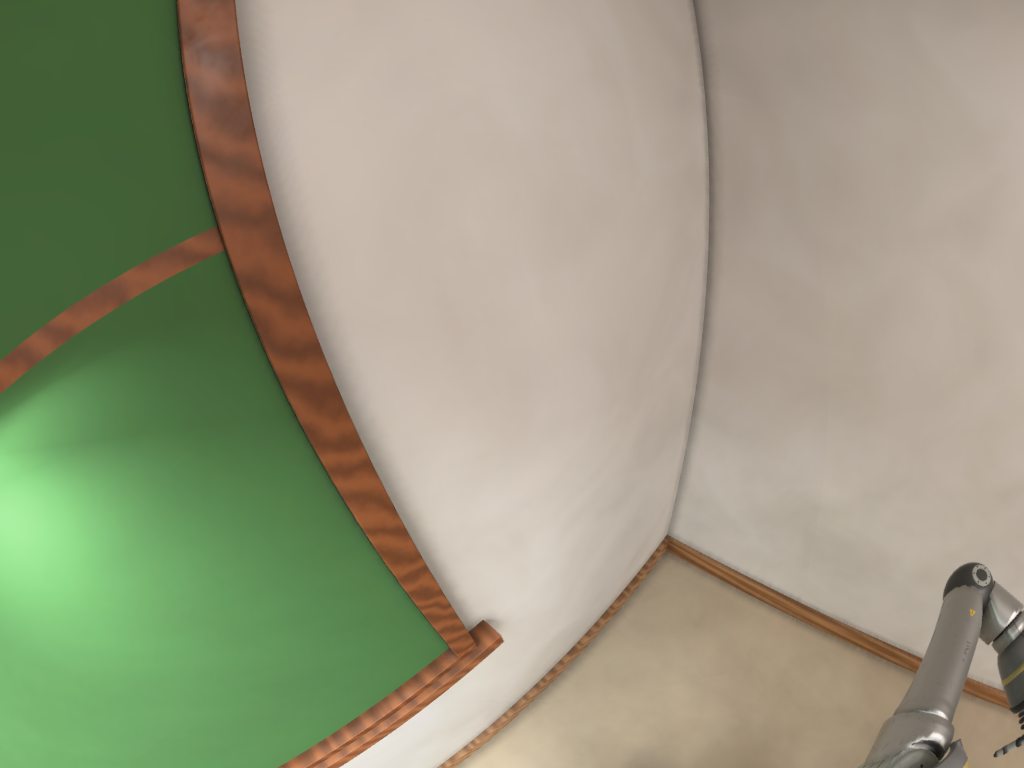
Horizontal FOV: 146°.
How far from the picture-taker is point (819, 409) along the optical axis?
89.8cm

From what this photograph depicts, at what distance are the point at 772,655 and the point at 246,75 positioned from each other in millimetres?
2054

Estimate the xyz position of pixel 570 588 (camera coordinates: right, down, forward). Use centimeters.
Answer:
(16.3, 56.9, 101.5)

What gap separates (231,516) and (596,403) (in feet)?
2.056

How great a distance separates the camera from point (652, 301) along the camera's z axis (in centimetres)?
79.4

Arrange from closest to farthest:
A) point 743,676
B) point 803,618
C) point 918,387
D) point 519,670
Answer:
point 918,387 → point 519,670 → point 743,676 → point 803,618

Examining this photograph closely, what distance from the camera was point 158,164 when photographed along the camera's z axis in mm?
175

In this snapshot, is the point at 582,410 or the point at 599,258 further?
the point at 582,410

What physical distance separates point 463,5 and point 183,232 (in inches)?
14.57

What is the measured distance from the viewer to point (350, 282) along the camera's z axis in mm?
352

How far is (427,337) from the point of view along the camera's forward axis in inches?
17.22

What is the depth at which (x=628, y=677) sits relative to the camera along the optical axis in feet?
3.990

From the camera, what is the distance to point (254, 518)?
315 millimetres

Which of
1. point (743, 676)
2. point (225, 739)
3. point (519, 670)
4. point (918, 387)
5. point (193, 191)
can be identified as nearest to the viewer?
point (193, 191)

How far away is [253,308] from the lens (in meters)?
0.261

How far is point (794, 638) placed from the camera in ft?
3.745

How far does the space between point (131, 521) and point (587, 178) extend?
2.245 ft

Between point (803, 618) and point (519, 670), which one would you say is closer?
point (519, 670)

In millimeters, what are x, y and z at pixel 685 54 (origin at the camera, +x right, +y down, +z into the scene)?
(383, -727, 621)

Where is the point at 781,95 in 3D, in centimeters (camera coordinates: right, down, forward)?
(60.5, -64.7, 59.5)

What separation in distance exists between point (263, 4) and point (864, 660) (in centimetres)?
234.8

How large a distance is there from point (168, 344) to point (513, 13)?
51.0 cm

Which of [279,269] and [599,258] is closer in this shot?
[279,269]
